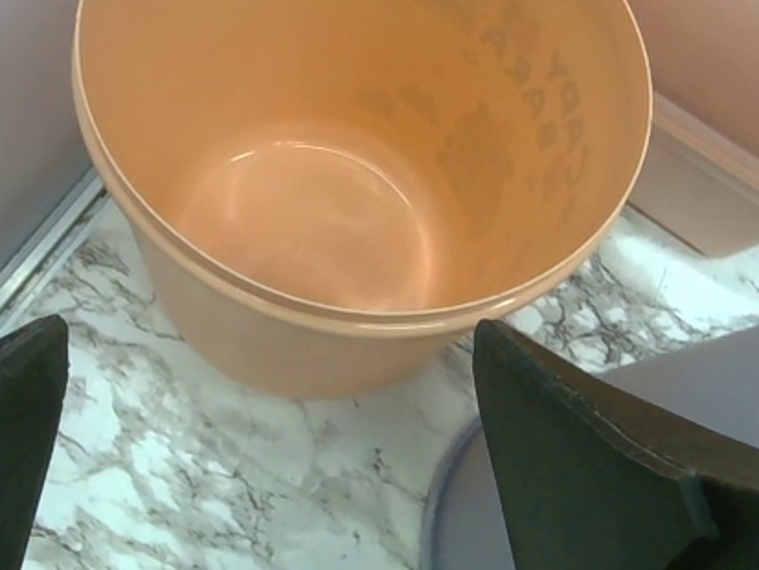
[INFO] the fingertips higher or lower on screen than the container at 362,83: lower
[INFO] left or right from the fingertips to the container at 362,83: right
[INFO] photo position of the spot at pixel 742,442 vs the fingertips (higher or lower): lower
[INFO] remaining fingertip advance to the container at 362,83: 309mm
